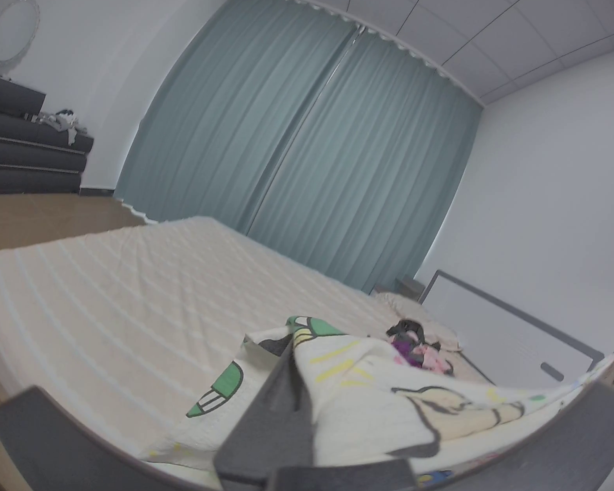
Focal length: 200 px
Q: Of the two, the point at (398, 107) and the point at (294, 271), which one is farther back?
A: point at (398, 107)
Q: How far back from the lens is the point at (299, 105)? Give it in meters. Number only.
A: 1.58
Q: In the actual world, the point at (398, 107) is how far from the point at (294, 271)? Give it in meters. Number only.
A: 1.84
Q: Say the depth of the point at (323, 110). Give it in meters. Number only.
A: 1.60
